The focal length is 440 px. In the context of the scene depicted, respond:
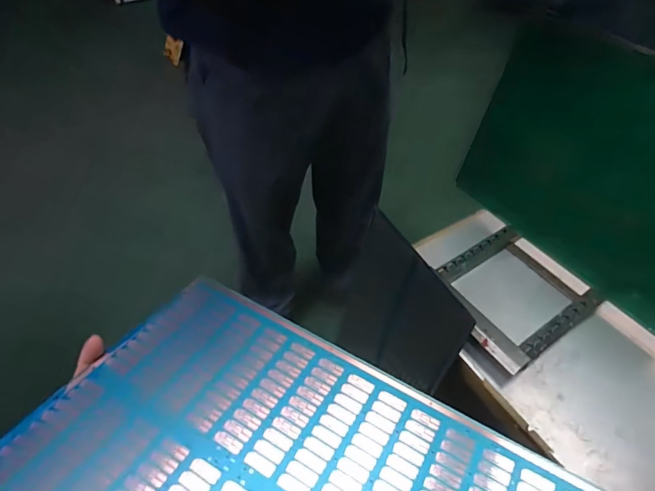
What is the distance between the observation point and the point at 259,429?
0.356m

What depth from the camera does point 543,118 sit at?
0.672 meters

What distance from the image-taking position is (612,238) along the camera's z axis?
61.8 cm

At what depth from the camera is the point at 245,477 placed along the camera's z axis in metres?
0.330

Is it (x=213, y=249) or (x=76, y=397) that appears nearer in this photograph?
(x=76, y=397)

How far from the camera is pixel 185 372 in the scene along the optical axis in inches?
15.49

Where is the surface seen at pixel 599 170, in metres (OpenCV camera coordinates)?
(0.403, -0.111, 0.620)

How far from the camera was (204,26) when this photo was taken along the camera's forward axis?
59.1 cm

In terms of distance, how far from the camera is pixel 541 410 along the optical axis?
1.795 ft

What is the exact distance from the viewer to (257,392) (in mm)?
383

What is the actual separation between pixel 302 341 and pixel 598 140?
52.7 cm

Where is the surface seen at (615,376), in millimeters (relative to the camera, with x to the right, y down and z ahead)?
(395, 179, 575)

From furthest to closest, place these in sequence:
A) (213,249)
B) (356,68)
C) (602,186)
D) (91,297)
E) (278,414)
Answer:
(213,249) > (91,297) > (356,68) > (602,186) > (278,414)

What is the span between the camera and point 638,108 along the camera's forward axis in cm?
56.8

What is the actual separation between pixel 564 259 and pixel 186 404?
0.595 m

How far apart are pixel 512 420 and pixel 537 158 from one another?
1.331 feet

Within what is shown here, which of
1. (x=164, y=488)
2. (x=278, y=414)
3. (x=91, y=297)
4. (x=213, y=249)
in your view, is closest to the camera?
(x=164, y=488)

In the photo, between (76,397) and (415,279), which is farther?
(415,279)

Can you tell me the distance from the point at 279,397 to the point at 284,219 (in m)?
0.586

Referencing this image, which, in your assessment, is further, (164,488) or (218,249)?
(218,249)

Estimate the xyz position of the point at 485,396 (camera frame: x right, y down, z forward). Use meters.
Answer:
(0.214, 0.202, 0.579)

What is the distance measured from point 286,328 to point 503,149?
0.512 meters

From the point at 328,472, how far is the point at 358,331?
0.456m
